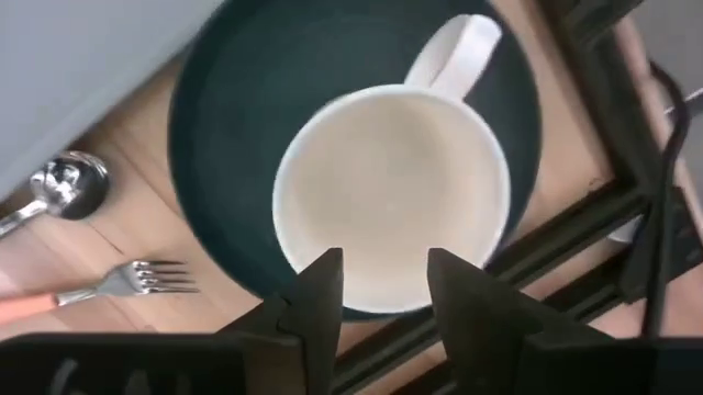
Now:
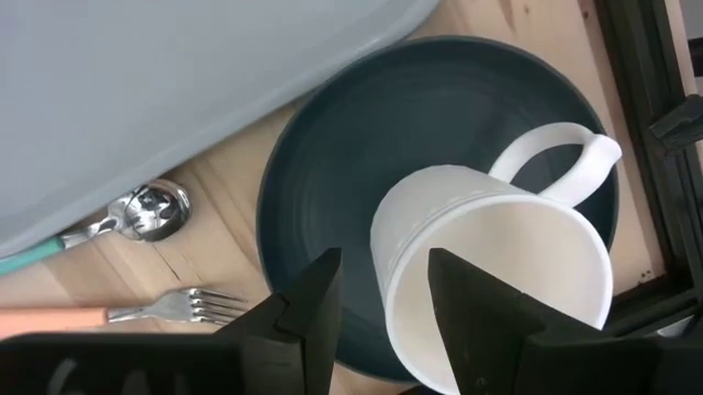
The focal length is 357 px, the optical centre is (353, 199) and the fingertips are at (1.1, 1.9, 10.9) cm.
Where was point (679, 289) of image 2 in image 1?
[624, 190]
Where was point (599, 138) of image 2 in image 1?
[475, 19]
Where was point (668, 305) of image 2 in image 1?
[615, 207]
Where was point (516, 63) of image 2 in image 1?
out of view
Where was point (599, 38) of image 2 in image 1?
out of view
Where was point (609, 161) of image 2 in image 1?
[489, 41]
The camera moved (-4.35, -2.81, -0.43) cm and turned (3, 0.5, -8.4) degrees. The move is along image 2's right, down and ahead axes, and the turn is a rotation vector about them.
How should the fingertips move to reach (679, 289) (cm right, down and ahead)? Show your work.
In image 1: (624, 190)
Lens distortion: small
Corrected for the turn = (624, 190) rotated by (-3, -0.5, 8.4) degrees = (617, 248)
Parallax in x = 617 − 679 = -62 px
Pixels from centre = 617 − 353 = 264 px
Depth = (focal length × move right − pixels from centre × move ahead) ÷ parallax = (357 × (-4.35) − 264 × (-0.43)) ÷ (-62) = (-1552.95 − (-113.52)) ÷ (-62) = -1439.43 ÷ (-62) = 23.2 cm
Right of the camera ≈ 21.5 cm
Down from the camera ≈ 5.9 cm
From the fingertips = (right, down, depth) − fingertips = (21.5, 5.9, 23.2) − (1.1, 1.9, 10.9) = (20.4, 4.0, 12.3) cm
If I closed now, would that point be between the fingertips? no
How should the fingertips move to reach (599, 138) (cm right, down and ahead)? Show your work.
In image 1: (475, 19)
Lens distortion: small
Corrected for the turn = (475, 19) rotated by (-3, -0.5, 8.4) degrees = (492, 61)
Parallax in x = 492 − 599 = -107 px
Pixels from centre = 492 − 353 = 139 px
Depth = (focal length × move right − pixels from centre × move ahead) ÷ parallax = (357 × (-4.35) − 139 × (-0.43)) ÷ (-107) = (-1552.95 − (-59.77)) ÷ (-107) = -1493.18 ÷ (-107) = 14.0 cm
Right of the camera = (x − centre x) × depth ÷ focal length = (599 − 353) × 14.0 ÷ 357 = 9.6 cm
Down from the camera = (y − centre y) × depth ÷ focal length = (138 − 199) × 14.0 ÷ 357 = -2.4 cm
From the fingertips = (right, down, depth) − fingertips = (9.6, -2.4, 14.0) − (1.1, 1.9, 10.9) = (8.5, -4.3, 3.1) cm
If I closed now, would that point be between the fingertips? no
